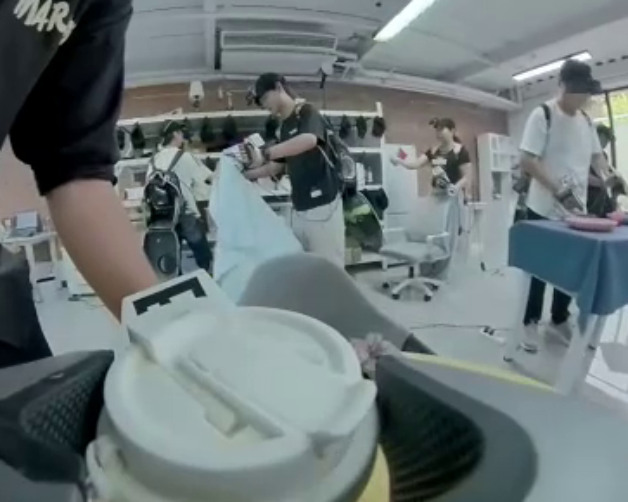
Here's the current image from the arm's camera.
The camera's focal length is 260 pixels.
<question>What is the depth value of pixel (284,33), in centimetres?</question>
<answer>I'd estimate 226.8 centimetres.</answer>
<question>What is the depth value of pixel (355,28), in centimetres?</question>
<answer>I'd estimate 243.9 centimetres.</answer>
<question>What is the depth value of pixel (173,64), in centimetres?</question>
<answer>I'd estimate 258.5 centimetres.</answer>
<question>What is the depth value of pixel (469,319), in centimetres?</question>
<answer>I'd estimate 200.4 centimetres.</answer>
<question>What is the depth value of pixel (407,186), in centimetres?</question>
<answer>I'd estimate 332.7 centimetres.</answer>
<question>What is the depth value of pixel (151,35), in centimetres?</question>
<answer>I'd estimate 194.3 centimetres.</answer>
